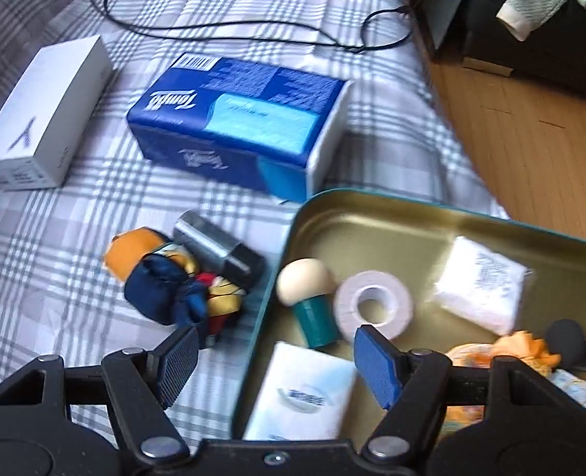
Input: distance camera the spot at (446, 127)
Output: 13.4 in
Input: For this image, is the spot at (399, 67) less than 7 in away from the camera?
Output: no
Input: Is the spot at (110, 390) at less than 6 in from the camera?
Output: yes
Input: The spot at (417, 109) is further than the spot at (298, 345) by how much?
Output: 3.8 in
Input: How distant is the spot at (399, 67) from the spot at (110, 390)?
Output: 16.1 in
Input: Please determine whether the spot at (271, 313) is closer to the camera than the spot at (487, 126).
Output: yes
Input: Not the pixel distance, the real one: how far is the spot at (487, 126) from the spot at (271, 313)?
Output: 33.8 in
